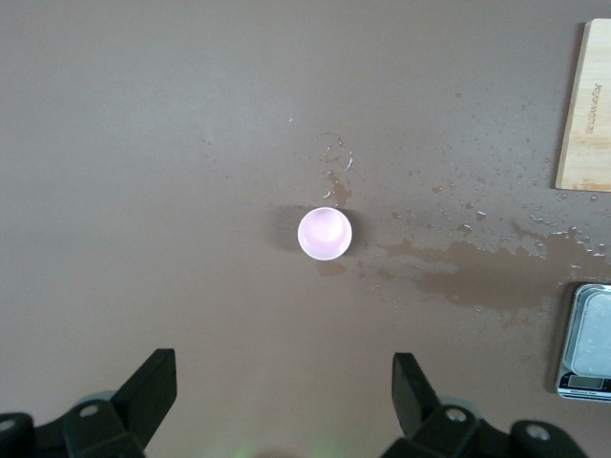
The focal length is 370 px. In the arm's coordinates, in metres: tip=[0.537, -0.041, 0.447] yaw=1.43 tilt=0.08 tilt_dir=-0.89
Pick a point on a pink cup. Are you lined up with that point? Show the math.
Pink cup: pixel (326, 229)
Spot straight below the gripper: (317, 231)
Error right in the picture ≈ 0.014 m
Error up in the picture ≈ 0.003 m
Picture right, in the arm's axes = (cos(yaw), sin(yaw)) = (cos(1.43), sin(1.43)) = (0.140, 0.990)
Picture up, in the arm's axes = (-sin(yaw), cos(yaw)) = (-0.990, 0.140)
Move = error right * picture right + error up * picture up = 0.014 * (0.140, 0.990) + 0.003 * (-0.990, 0.140) = (-0.001, 0.014) m
New position = tip + move = (0.537, -0.041) + (-0.001, 0.014) = (0.536, -0.027) m
Distance to move = sqrt((-0.001)^2 + 0.014^2) = 0.014 m
Lined up (within 0.02 m)? 0.014 < 0.02, so yes
